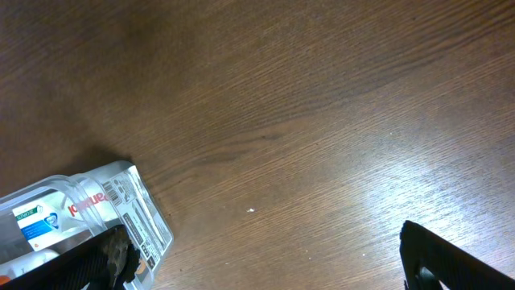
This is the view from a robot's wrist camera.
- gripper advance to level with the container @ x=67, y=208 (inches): 5
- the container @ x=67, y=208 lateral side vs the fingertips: left
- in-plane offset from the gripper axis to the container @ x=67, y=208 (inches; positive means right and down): -7, 4
